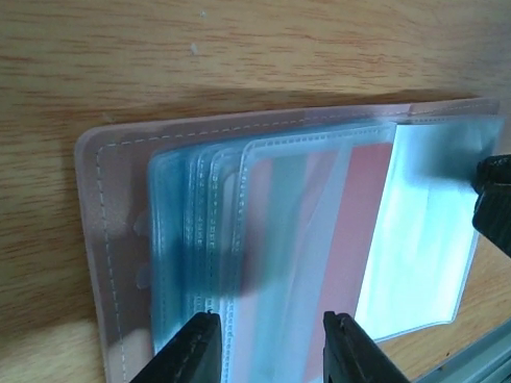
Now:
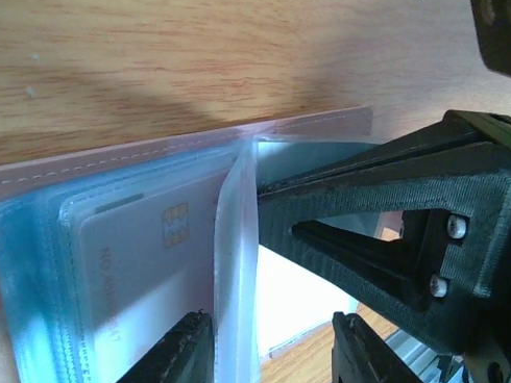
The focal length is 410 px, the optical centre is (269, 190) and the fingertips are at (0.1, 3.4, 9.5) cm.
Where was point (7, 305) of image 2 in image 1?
[155, 257]
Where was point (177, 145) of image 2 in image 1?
[312, 117]
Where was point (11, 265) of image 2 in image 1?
[167, 216]
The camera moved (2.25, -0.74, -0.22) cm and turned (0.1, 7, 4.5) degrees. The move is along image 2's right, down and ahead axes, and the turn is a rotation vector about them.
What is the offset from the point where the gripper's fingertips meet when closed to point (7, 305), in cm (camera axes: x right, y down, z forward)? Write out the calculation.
Match in image 1: (155, 257)
Lens distortion: small
Corrected for the turn = (155, 257) rotated by (-0.1, -7, -4.5) degrees = (105, 272)
Parallax in x = 105 - 7 = 98 px
Pixels from centre = 105 - 269 = -164 px
Depth = (focal length * move right - pixels from centre * move ahead) / parallax = (410 * 2.25 - (-164) * (-0.22)) / 98 = (922.5 - 36.08) / 98 = 886.42 / 98 = 9.0 cm
Right of the camera = (x - centre x) * depth / focal length = (7 - 269) * 9.0 / 410 = -5.8 cm
Down from the camera = (y - centre y) * depth / focal length = (305 - 190) * 9.0 / 410 = 2.5 cm
From the fingertips = (right, down, depth) - fingertips = (-5.8, 2.5, 9.0) - (0.1, 3.4, 9.5) = (-5.9, -0.9, -0.5) cm
Would the fingertips close on that exact spot? no
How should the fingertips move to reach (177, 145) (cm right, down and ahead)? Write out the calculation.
Match in image 1: (312, 117)
Lens distortion: small
Corrected for the turn = (312, 117) rotated by (-0.1, -7, -4.5) degrees = (256, 117)
Parallax in x = 256 - 177 = 79 px
Pixels from centre = 256 - 269 = -13 px
Depth = (focal length * move right - pixels from centre * move ahead) / parallax = (410 * 2.25 - (-13) * (-0.22)) / 79 = (922.5 - 2.86) / 79 = 919.64 / 79 = 11.6 cm
Right of the camera = (x - centre x) * depth / focal length = (177 - 269) * 11.6 / 410 = -2.6 cm
Down from the camera = (y - centre y) * depth / focal length = (145 - 190) * 11.6 / 410 = -1.3 cm
From the fingertips = (right, down, depth) - fingertips = (-2.6, -1.3, 11.6) - (0.1, 3.4, 9.5) = (-2.7, -4.7, 2.1) cm
Would the fingertips close on that exact spot? no
